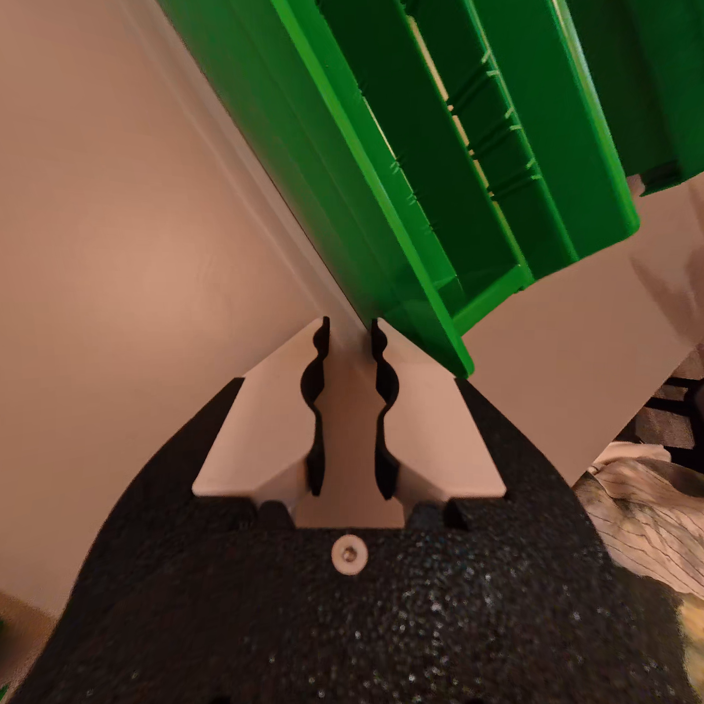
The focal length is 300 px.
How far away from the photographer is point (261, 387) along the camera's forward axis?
92 millimetres

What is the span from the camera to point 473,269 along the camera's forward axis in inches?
7.45

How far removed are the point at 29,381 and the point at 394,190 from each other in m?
0.221

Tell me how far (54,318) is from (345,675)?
0.624 ft

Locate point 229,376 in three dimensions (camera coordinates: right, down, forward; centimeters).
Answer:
(-7.2, 1.4, 17.3)

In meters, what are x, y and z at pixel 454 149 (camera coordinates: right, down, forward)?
(0.053, -0.105, 0.154)

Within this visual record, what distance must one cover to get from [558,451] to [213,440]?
297mm

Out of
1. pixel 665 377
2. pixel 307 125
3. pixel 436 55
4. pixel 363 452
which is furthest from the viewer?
pixel 665 377

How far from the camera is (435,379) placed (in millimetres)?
95

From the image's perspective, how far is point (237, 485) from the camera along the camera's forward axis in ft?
0.212

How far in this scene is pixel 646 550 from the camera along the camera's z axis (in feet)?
0.875

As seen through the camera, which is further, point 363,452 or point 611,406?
point 611,406

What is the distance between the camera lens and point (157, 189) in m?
0.155

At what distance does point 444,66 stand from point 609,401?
0.304 meters

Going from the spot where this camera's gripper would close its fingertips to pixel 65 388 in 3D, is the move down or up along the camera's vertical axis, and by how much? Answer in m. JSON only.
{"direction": "down", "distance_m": 0.033}

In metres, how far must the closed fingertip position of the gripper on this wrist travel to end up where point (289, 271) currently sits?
0.057

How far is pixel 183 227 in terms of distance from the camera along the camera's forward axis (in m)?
0.160

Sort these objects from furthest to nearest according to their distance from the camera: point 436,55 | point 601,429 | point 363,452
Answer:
point 601,429
point 363,452
point 436,55

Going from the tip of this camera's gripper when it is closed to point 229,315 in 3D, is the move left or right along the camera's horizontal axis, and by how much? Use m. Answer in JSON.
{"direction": "left", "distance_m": 0.071}

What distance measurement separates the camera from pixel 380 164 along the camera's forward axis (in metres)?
0.180

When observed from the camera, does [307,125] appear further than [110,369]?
No

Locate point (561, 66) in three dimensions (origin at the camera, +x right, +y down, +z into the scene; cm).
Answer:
(7.8, -10.6, 10.9)

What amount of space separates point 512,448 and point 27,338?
0.211 m

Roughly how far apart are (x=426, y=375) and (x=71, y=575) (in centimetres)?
21.3

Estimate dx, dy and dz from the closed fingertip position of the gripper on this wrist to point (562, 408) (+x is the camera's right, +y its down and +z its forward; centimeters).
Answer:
(18.6, 6.4, 10.8)

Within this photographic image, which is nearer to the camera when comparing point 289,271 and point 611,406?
point 289,271

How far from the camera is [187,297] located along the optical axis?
0.535 ft
